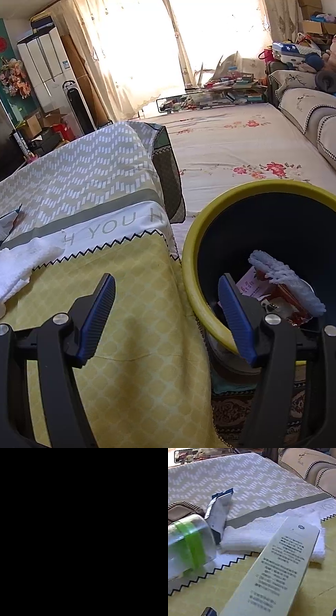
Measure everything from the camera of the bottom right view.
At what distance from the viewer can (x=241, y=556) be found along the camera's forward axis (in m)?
0.21

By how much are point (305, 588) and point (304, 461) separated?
178.0 cm

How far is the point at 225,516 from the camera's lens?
0.26 metres

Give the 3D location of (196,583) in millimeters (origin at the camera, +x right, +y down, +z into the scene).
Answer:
(-56, 50, 178)

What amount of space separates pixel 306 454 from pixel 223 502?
1769mm

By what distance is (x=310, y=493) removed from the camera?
1.229 feet

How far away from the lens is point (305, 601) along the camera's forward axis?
16.9 cm

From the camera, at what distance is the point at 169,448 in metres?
2.48

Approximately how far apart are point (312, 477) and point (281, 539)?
165.8 cm

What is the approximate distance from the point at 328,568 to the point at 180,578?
16.6 cm

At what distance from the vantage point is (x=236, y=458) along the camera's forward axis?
1.506 feet

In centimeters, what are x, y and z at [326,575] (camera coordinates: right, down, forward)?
(8.4, 4.8, 19.7)

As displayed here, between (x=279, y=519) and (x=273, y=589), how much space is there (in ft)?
0.60

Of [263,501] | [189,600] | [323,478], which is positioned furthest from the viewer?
[323,478]

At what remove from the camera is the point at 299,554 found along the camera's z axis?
0.12 meters

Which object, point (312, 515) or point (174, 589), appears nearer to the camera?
point (174, 589)

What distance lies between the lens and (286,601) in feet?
0.30

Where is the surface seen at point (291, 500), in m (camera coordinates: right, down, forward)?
(0.071, -0.059, 0.337)

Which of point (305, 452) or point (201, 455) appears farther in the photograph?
point (201, 455)

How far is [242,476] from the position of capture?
0.41m

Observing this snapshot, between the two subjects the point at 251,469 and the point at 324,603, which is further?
the point at 251,469

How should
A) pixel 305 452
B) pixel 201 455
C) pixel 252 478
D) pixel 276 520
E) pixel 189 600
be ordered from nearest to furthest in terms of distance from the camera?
pixel 189 600 < pixel 276 520 < pixel 252 478 < pixel 305 452 < pixel 201 455

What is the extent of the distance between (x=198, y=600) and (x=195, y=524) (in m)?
0.07
